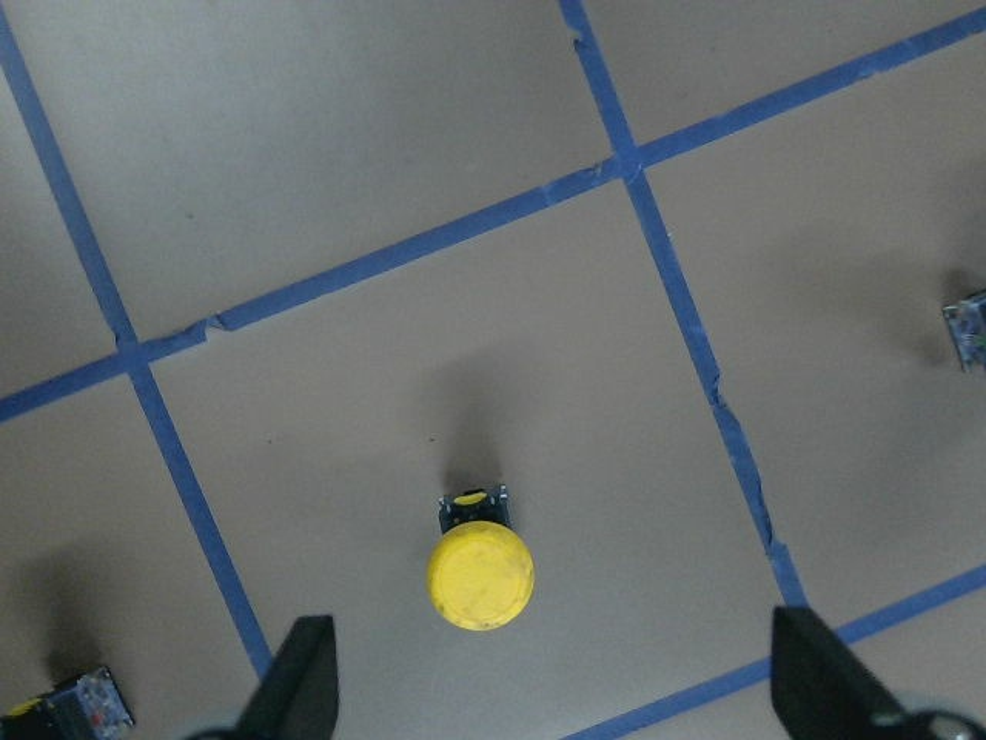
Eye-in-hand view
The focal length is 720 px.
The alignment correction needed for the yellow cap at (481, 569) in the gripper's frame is 0.017 meters left and 0.023 meters down.
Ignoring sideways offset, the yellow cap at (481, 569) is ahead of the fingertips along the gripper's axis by 0.092 meters.
